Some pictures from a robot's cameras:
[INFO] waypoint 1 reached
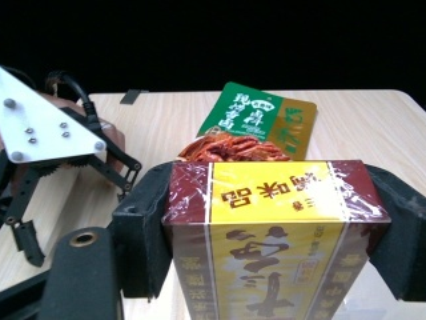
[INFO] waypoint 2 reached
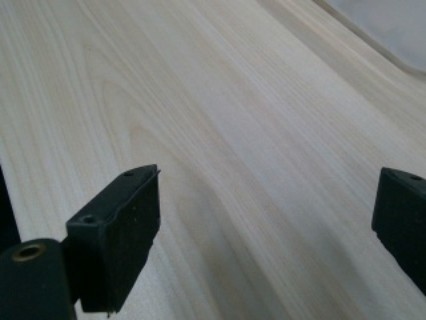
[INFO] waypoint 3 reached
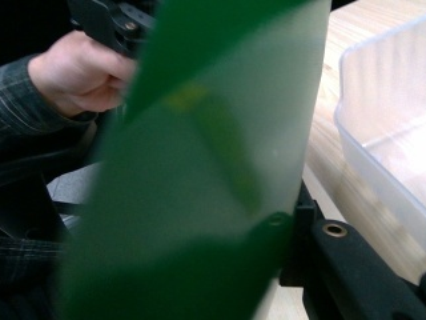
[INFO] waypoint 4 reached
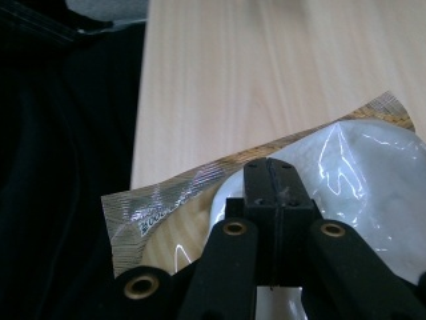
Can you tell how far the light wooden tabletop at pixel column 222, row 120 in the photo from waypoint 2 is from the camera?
approx. 15.6 cm
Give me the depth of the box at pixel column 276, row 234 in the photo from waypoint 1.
approx. 7.6 cm
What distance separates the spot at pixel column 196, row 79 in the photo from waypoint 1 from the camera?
approx. 86.5 cm
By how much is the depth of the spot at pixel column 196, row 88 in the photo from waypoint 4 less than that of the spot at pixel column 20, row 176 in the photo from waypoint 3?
18.9 cm
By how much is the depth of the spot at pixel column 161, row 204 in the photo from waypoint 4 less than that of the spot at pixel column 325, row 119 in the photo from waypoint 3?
16.5 cm
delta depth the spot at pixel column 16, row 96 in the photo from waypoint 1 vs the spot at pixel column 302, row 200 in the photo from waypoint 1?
approx. 13.0 cm
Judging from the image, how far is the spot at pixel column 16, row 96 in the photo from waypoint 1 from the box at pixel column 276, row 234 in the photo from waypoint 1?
approx. 20.9 cm
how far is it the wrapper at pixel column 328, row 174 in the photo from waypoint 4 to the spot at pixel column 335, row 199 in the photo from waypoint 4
approx. 1.1 cm
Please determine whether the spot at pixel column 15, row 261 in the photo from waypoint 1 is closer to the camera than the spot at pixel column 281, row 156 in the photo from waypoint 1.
yes
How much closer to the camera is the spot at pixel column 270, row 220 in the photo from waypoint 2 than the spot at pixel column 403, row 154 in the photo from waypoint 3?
9.9 cm
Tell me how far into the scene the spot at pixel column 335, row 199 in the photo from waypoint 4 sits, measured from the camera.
approx. 10.9 cm
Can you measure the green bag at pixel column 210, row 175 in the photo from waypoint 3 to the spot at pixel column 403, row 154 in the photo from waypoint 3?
approx. 23.2 cm
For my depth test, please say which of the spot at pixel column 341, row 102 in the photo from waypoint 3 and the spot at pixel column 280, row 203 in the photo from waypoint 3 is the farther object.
the spot at pixel column 341, row 102 in the photo from waypoint 3
